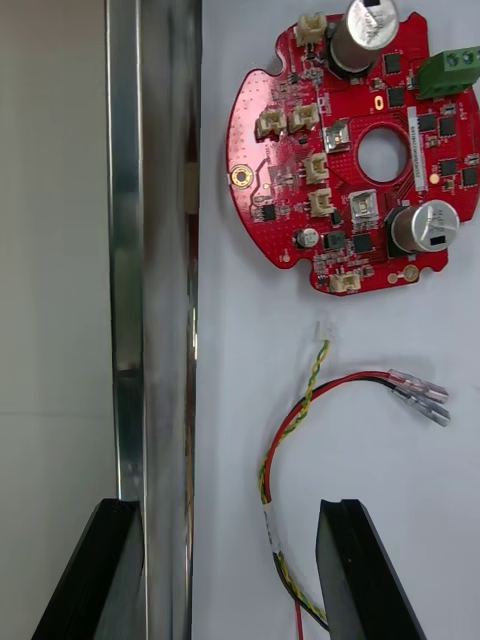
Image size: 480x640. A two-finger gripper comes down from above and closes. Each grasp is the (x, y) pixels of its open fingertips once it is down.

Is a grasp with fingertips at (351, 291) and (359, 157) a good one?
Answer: No

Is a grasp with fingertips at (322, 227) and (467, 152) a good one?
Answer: No

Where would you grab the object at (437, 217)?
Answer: [[408, 170], [416, 282]]

